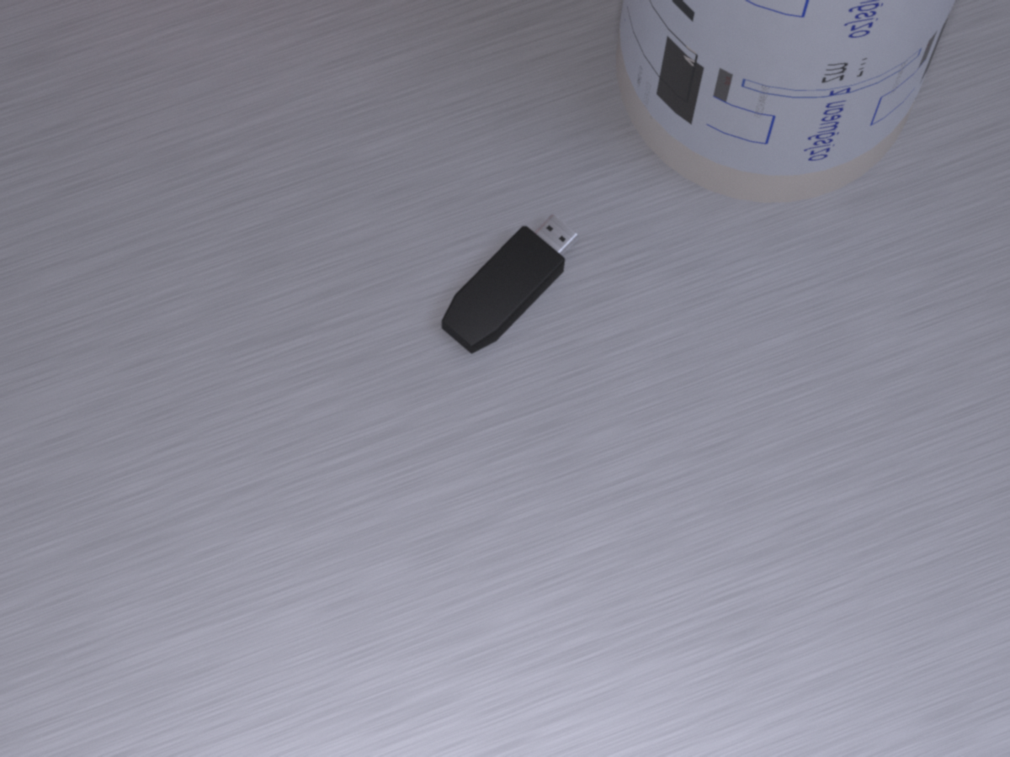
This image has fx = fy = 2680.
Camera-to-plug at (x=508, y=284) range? approximately 0.582 metres
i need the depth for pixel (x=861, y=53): approximately 0.531 metres
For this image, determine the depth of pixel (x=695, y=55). approximately 0.548 metres
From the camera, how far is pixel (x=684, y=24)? approximately 0.541 metres
